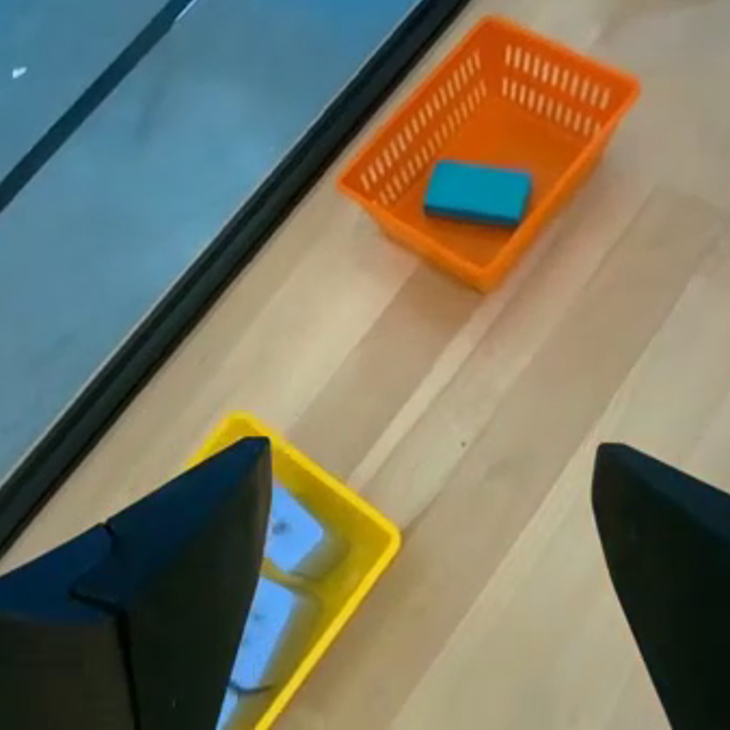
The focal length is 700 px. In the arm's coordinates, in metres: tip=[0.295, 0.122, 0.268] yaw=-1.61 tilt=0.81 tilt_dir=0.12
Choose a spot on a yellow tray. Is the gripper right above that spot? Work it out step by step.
Yellow tray: pixel (316, 569)
Spot straight below the gripper: (481, 620)
Gap right in the picture ≈ -0.081 m
Gap up in the picture ≈ 0.024 m
Picture right, in the arm's axes = (cos(yaw), sin(yaw)) = (cos(-1.61), sin(-1.61)) = (-0.039, -0.999)
Picture up, in the arm's axes = (-sin(yaw), cos(yaw)) = (0.999, -0.039)
Move = gap right · picture right + gap up · picture up = -0.081 · (-0.039, -0.999) + 0.024 · (0.999, -0.039) = (0.027, 0.080) m
New position = tip + move = (0.295, 0.122) + (0.027, 0.080) = (0.322, 0.202) m
Length of the move = √(0.027² + 0.080²) = 0.084 m
Lined up (within 0.02 m)? 0.084 ≥ 0.02, so no
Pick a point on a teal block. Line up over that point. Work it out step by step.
Teal block: pixel (478, 191)
Spot straight below the gripper: (481, 620)
Gap right in the picture ≈ 0.017 m
Gap up in the picture ≈ 0.244 m
Picture right, in the arm's axes = (cos(yaw), sin(yaw)) = (cos(-1.61), sin(-1.61)) = (-0.039, -0.999)
Picture up, in the arm's axes = (-sin(yaw), cos(yaw)) = (0.999, -0.039)
Move = gap right · picture right + gap up · picture up = 0.017 · (-0.039, -0.999) + 0.244 · (0.999, -0.039) = (0.243, -0.026) m
New position = tip + move = (0.295, 0.122) + (0.243, -0.026) = (0.538, 0.096) m
Length of the move = √(0.243² + (-0.026)²) = 0.244 m
Already lined up (within 0.02 m)? 0.244 ≥ 0.02, so no
